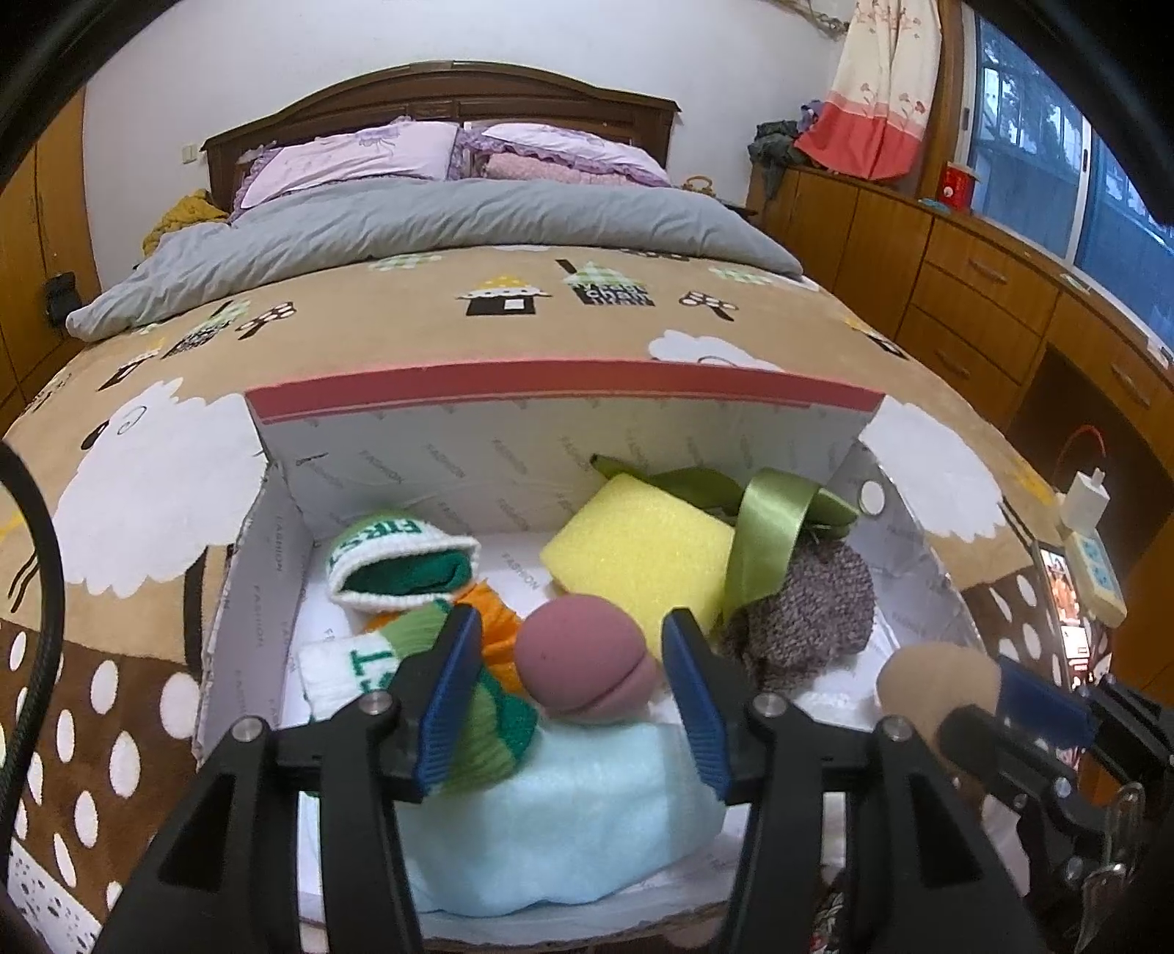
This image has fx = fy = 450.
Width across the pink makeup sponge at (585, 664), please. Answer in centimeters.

3.8

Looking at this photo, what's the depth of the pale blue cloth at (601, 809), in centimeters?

10.8

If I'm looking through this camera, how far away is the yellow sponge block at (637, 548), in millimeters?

164

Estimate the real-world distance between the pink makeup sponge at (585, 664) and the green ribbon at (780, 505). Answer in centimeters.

8.5

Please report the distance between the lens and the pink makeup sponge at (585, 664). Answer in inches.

4.7

